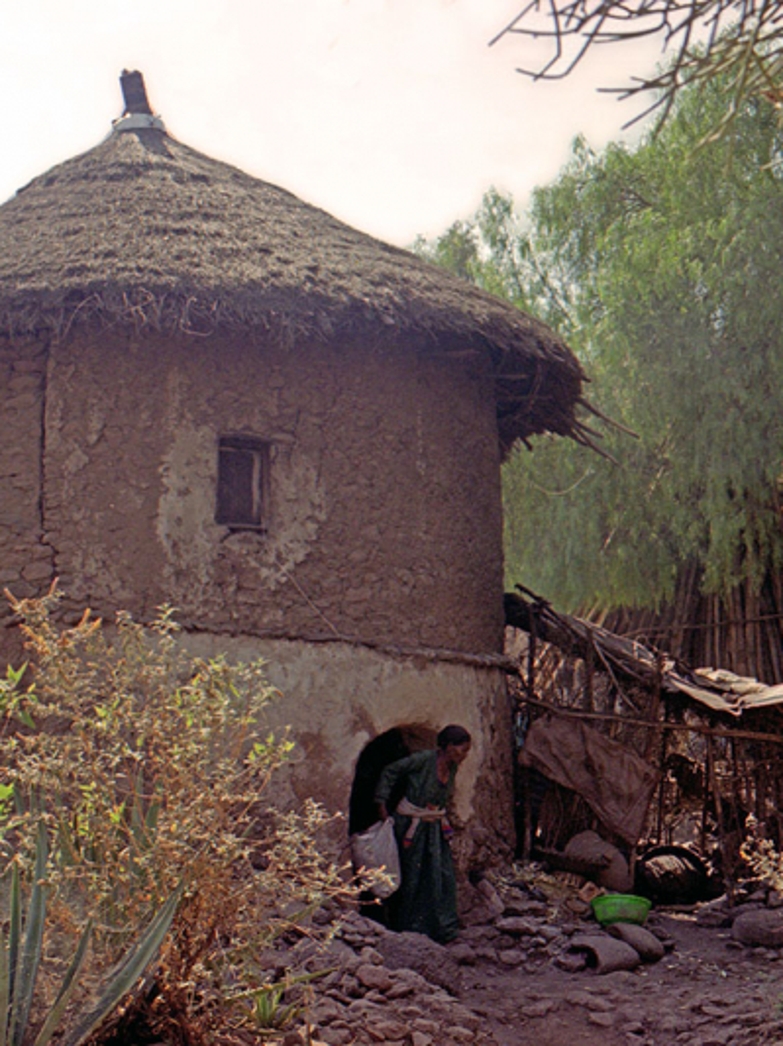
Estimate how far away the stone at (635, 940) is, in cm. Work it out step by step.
Edges: (617, 922), (660, 959)
Physical size ~ 33.7 cm
Apparent size = sqrt((660 - 617)**2 + (959 - 922)**2) = 57 px
Focal length ~ 1410 px
Depth = focal length * physical size / apparent size = 1410 * 33.7 / 57 = 833.6 cm
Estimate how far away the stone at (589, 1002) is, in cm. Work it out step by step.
Edges: (567, 994), (612, 1008)
Physical size ~ 24.4 cm
Apparent size = sqrt((612 - 567)**2 + (1008 - 994)**2) = 47 px
Depth = focal length * physical size / apparent size = 1410 * 24.4 / 47 = 732.0 cm
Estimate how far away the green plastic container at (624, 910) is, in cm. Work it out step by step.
Edges: (592, 909), (651, 905)
Physical size ~ 37.7 cm
Apparent size = sqrt((651 - 592)**2 + (909 - 905)**2) = 59 px
Depth = focal length * physical size / apparent size = 1410 * 37.7 / 59 = 901.0 cm
